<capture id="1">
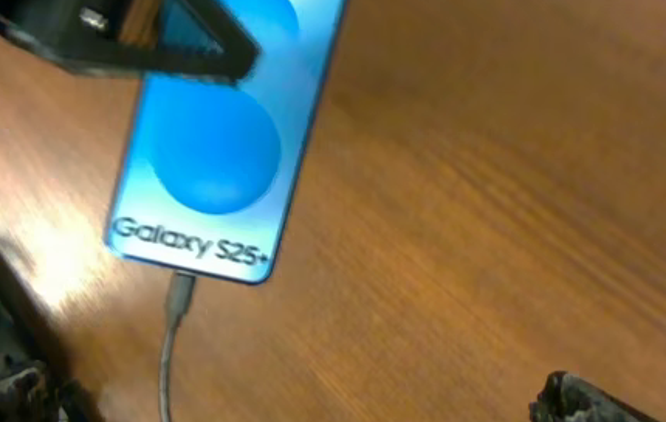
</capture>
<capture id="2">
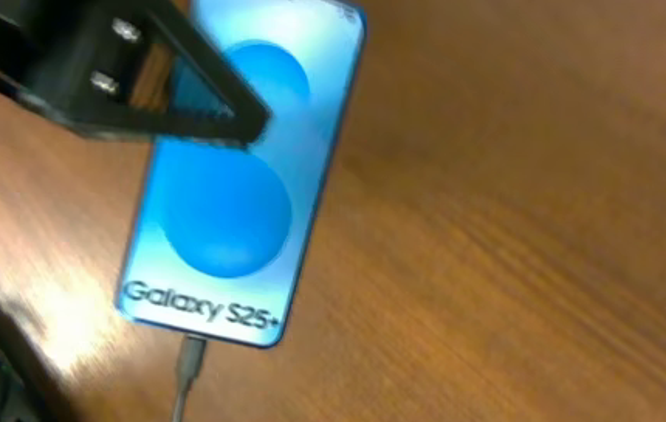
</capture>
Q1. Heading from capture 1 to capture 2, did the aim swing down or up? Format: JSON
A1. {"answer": "up"}

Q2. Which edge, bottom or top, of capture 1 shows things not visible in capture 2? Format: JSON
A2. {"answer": "bottom"}

